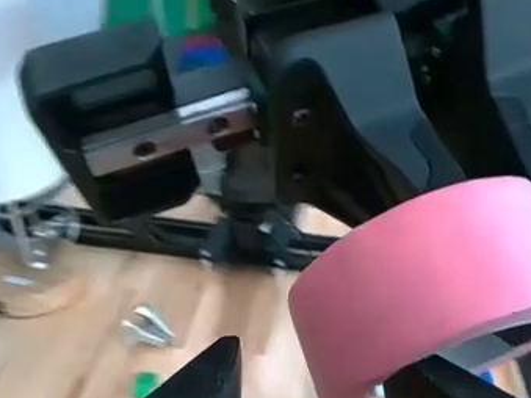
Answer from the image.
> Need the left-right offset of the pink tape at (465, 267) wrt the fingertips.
Right: 2.5 centimeters
